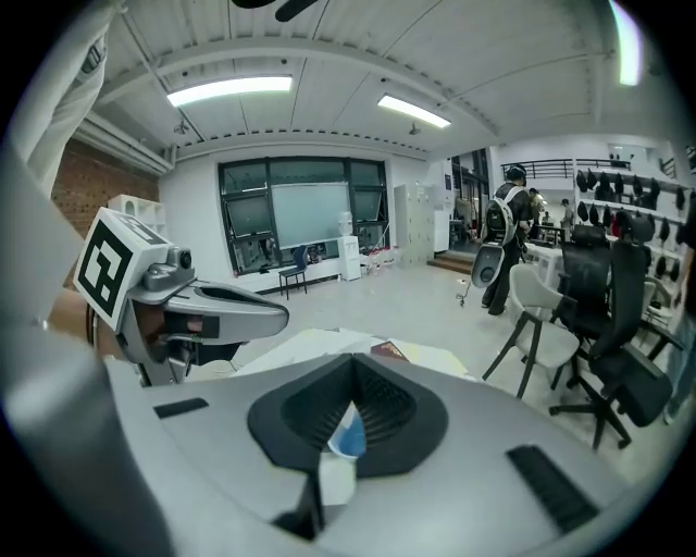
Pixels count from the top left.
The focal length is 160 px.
distance to point (404, 225) minus distance to point (460, 333): 1.98 m
point (394, 268) camera depth: 3.64 m
depth to point (363, 200): 3.62 m
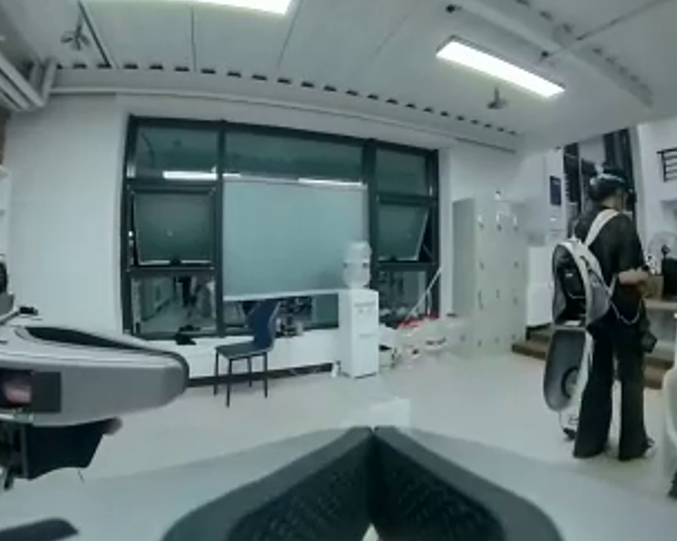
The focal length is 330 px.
point (72, 268) camera depth: 2.66 m
depth to point (506, 203): 3.58 m
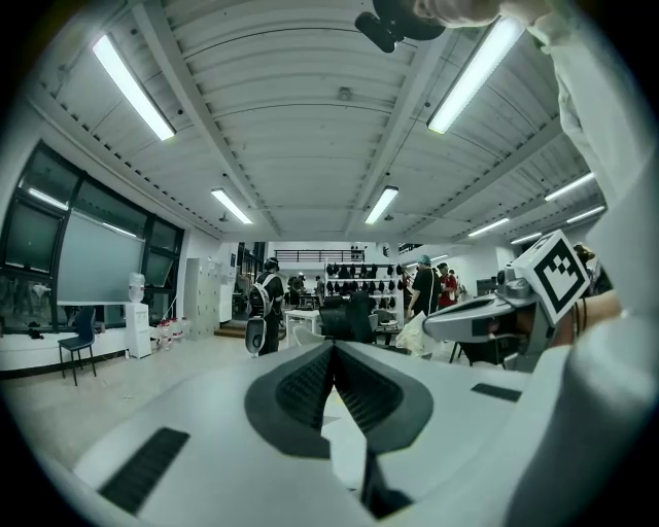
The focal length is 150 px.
point (427, 204) camera depth: 2.82 m
depth to point (463, 234): 4.02 m
